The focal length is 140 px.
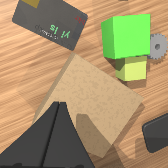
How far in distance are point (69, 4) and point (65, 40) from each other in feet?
0.157

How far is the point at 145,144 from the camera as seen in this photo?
0.918ft

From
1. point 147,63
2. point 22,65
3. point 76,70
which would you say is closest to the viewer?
point 76,70

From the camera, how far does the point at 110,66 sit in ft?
0.737

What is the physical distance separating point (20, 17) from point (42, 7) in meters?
0.031

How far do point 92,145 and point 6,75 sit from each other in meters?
0.154

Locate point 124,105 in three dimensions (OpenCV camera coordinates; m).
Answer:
(0.056, 0.029, 0.191)

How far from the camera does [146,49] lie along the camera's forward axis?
0.578 ft

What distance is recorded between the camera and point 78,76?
6.65 inches

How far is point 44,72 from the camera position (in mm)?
209

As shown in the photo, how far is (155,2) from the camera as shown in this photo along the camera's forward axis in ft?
0.694

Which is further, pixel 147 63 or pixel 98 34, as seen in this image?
pixel 147 63

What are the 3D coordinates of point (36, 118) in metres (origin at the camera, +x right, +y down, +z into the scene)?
(-0.059, 0.042, 0.177)

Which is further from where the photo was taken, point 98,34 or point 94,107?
point 98,34

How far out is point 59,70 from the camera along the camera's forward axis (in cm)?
21.2

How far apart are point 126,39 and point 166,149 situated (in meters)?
0.262

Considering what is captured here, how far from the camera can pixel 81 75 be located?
0.556 feet
